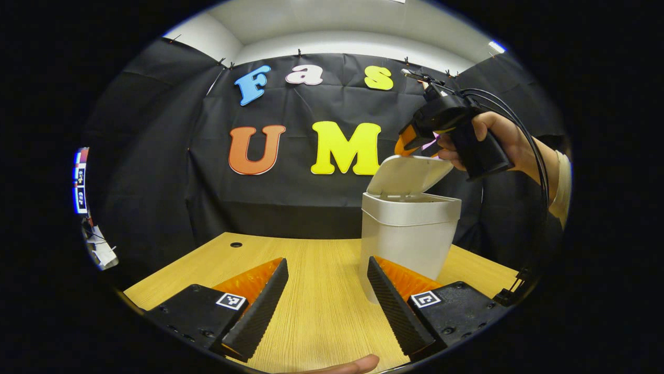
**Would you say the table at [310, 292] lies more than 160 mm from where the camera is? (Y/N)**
Y

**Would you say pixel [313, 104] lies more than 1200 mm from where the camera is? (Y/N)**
N

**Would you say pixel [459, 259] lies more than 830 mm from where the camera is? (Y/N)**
N

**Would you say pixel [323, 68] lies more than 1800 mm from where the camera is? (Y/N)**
N

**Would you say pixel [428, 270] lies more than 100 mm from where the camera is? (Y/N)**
Y

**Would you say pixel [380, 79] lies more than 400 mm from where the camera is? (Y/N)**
Y

